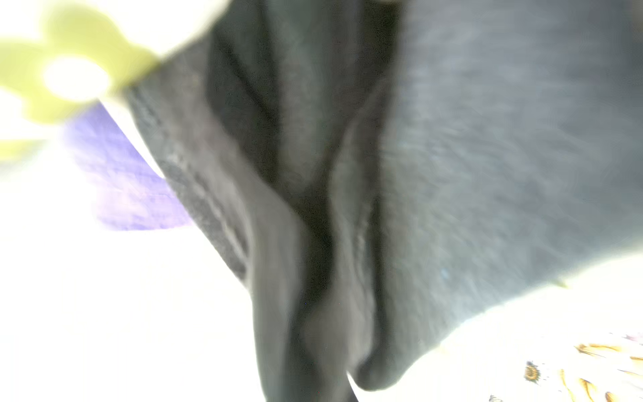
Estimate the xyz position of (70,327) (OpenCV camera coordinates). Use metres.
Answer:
(-0.099, 0.051, 0.092)

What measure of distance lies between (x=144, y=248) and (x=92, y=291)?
0.023 meters

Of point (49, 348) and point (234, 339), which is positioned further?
point (234, 339)

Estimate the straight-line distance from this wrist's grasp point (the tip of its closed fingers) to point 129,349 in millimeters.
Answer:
87

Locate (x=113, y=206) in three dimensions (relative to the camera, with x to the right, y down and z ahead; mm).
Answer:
(-73, 5, 83)

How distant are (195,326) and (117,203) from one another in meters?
0.074

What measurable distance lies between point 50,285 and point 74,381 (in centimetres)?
4.1

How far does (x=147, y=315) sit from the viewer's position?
10.8cm

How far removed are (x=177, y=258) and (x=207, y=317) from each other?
0.121 feet

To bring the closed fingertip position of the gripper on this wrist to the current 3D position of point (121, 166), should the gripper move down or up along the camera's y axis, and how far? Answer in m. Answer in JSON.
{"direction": "up", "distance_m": 0.060}

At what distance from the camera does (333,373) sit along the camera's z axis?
0.063m

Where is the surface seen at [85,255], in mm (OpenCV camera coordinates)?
(-93, 24, 92)

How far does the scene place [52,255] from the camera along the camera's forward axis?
0.087m

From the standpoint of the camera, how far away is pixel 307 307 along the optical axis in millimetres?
94

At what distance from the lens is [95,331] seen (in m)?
0.097

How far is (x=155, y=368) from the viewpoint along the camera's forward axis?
0.367ft

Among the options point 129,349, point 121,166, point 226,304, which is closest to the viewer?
point 121,166

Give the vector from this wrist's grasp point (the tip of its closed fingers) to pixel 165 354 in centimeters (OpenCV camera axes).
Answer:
(-7.4, 2.5, 2.0)

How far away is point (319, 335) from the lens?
0.080 meters

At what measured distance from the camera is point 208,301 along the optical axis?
125 millimetres

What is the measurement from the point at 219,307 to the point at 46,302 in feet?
0.224

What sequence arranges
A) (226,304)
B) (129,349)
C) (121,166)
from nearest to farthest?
(121,166) → (129,349) → (226,304)

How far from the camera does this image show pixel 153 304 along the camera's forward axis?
109mm

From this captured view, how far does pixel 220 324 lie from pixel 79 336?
0.193ft

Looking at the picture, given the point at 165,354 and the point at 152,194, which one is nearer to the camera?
the point at 152,194
